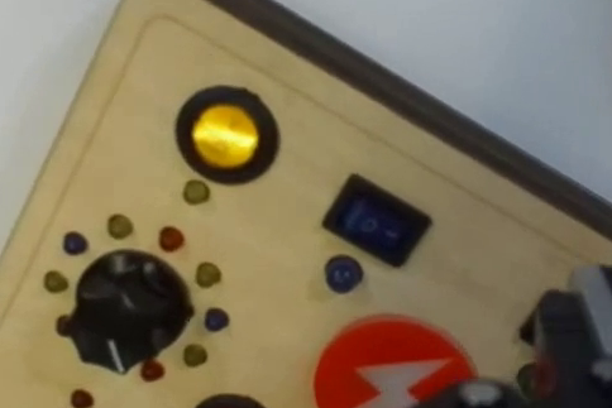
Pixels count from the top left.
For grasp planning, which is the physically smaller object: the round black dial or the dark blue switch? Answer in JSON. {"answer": "dark blue switch"}
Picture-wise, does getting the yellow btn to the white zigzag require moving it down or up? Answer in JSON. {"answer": "down"}
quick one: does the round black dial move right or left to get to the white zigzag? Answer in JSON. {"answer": "right"}
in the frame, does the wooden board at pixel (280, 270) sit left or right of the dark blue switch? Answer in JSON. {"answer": "left"}
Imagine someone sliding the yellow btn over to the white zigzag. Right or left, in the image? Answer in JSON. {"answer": "right"}
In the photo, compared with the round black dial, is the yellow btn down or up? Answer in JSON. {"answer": "up"}
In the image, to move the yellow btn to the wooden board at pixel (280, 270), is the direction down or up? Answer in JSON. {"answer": "down"}
